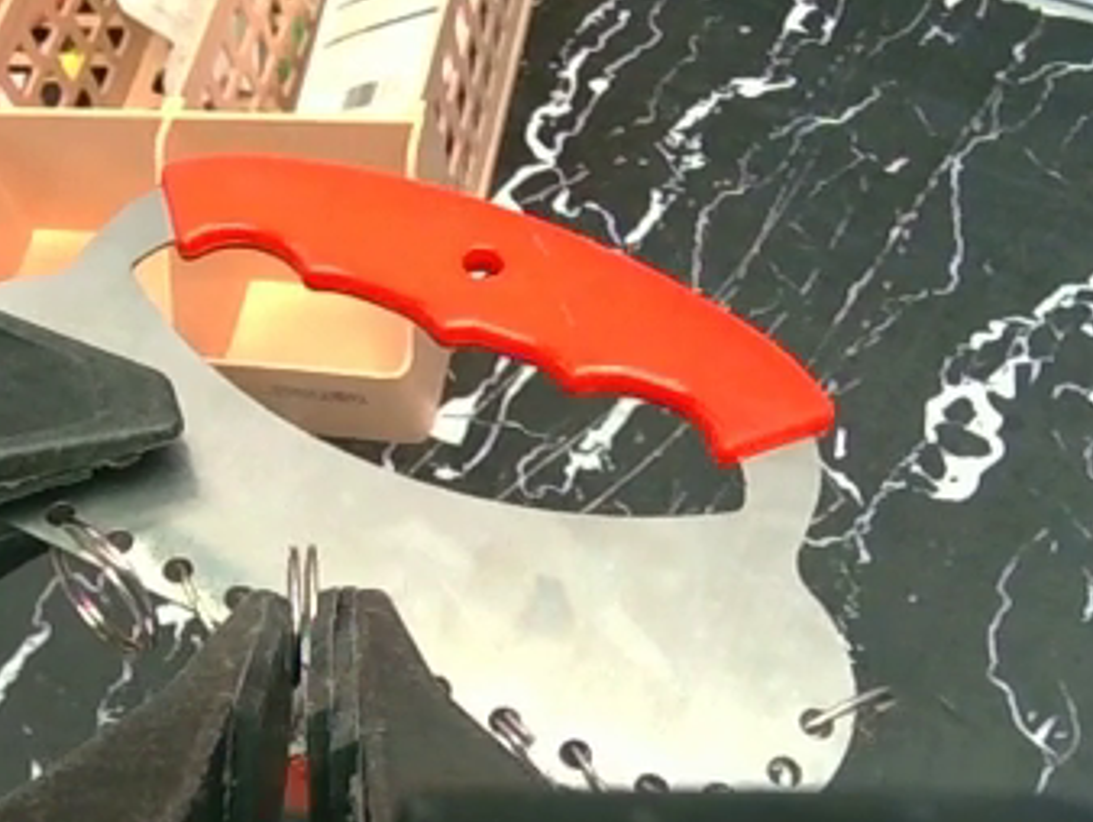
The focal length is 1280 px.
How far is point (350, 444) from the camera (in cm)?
43.4
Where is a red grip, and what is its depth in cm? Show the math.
Pixel: (486, 276)
Edges: (171, 165), (833, 416)
Apparent size = √((833 - 171)² + (416 - 165)²) = 708 px
Real size ≈ 11.5 cm
Distance = focal length × real size / apparent size = 1280 × 11.5 / 708 = 20.8 cm
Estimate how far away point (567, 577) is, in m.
0.176
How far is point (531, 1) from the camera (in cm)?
51.7
